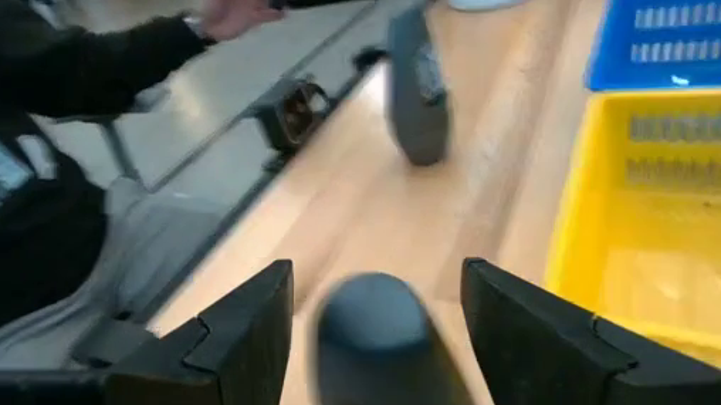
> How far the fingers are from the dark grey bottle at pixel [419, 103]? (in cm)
20.8 cm
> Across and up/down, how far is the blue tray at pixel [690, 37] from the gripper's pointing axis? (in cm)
right by 24.6 cm and up by 4.9 cm
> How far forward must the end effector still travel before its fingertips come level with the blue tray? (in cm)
25.1 cm
